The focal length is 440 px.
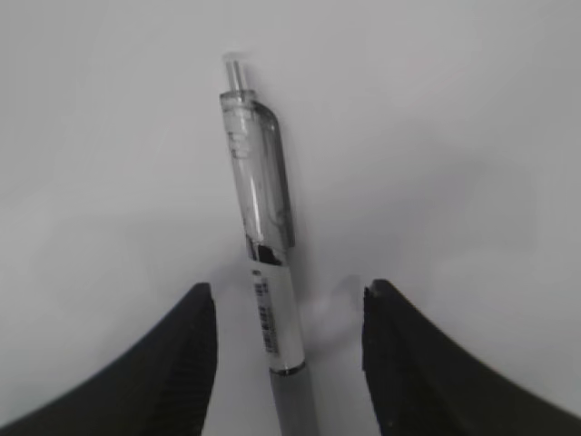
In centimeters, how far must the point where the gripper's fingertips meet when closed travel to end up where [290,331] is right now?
2.1

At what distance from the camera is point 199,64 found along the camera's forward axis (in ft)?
0.462

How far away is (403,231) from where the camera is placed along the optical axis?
0.457ft

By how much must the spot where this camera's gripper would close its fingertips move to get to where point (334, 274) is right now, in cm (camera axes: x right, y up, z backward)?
(1.5, 0.2, -2.1)

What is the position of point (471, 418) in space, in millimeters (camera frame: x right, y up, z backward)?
(25, -30, -62)

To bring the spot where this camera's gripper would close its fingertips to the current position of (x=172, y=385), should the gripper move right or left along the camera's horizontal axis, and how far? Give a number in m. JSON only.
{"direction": "left", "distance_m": 0.020}

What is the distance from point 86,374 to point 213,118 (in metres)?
0.099

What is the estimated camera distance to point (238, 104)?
0.135 metres

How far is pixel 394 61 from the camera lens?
0.134 meters

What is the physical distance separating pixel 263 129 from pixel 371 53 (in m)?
0.040

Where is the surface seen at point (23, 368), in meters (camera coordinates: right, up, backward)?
(-0.095, -0.059, -0.158)

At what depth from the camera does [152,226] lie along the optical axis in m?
0.147

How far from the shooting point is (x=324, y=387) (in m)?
0.147

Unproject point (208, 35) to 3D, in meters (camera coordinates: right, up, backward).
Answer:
(-0.026, 0.051, -0.140)

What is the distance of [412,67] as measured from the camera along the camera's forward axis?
13.4cm

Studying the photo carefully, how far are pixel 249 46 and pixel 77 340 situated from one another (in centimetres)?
11.4

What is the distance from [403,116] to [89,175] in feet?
0.338

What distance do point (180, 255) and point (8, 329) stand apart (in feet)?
0.224

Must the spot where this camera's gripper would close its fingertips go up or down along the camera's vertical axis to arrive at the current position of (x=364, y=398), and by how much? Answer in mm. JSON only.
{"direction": "down", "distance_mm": 39}

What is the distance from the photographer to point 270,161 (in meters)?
0.133

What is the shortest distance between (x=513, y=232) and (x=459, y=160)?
1.06 inches

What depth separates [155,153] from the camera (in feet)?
0.475
